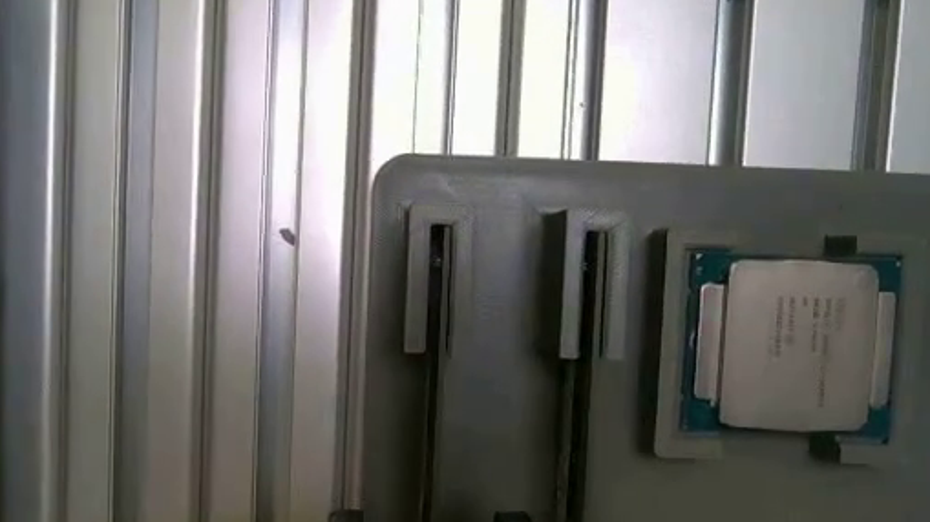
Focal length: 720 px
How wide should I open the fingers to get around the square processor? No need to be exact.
52 mm
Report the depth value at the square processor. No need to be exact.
176 mm
